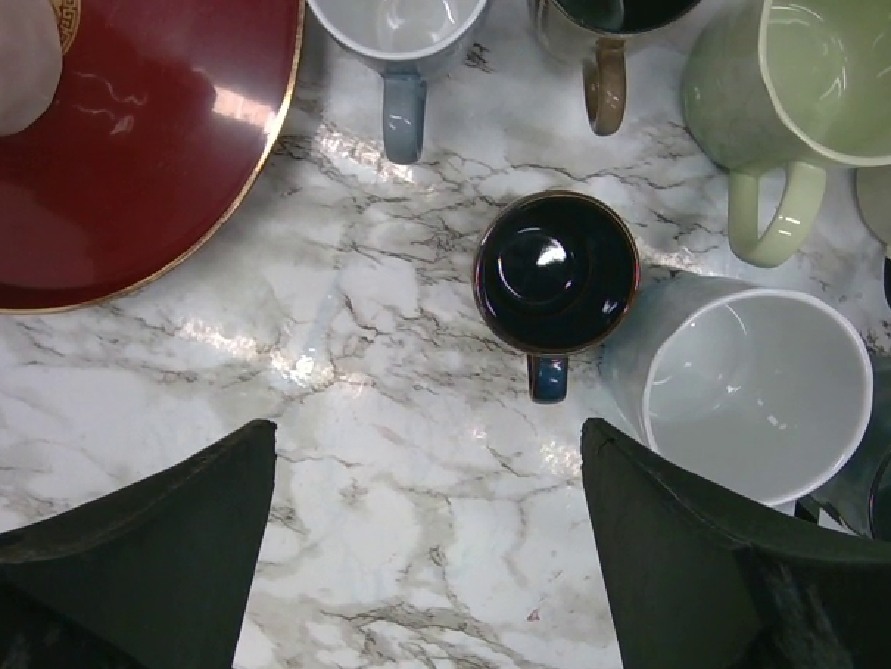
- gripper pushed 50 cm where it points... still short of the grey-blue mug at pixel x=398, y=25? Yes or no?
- no
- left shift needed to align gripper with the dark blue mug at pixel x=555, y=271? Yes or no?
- no
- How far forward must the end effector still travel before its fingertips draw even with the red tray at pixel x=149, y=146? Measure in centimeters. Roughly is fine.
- 19 cm
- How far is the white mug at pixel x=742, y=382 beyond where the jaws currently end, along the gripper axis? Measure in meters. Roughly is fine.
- 0.10 m
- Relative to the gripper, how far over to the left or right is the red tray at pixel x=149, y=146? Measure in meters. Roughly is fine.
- 0.14 m to the left
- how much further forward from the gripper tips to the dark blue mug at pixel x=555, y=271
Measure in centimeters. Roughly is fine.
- 14 cm
